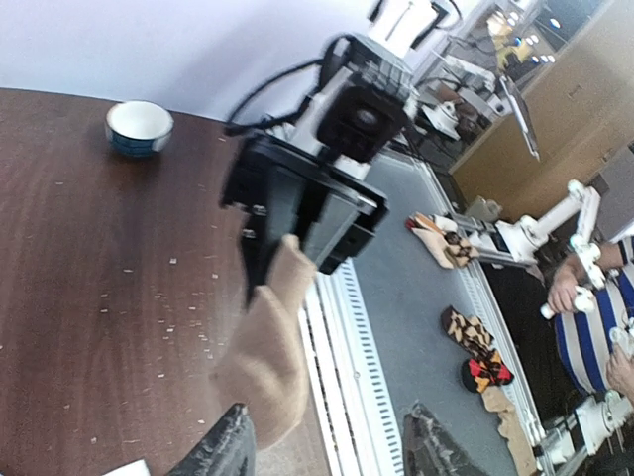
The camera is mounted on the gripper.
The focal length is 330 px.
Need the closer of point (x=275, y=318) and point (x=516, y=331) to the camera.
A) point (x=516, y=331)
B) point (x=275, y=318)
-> B)
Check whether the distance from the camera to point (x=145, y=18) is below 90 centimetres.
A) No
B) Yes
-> B)
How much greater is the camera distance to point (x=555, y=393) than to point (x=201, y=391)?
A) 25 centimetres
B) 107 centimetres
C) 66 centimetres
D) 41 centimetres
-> D)
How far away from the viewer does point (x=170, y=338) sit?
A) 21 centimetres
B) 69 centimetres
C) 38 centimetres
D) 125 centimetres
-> C)
